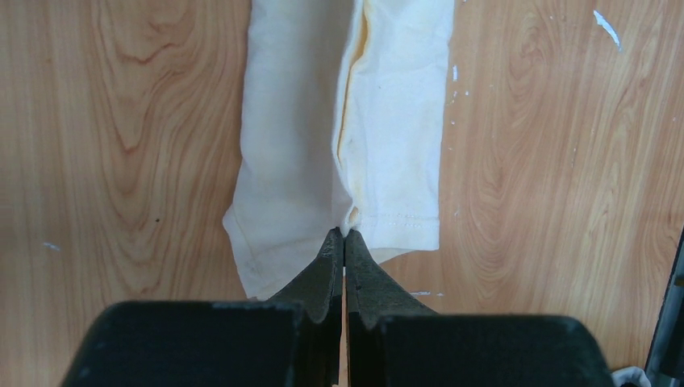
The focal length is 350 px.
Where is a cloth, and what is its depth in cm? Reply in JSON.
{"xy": [345, 74], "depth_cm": 16.7}
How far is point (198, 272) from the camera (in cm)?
18.0
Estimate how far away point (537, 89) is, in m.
0.208
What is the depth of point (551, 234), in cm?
23.4
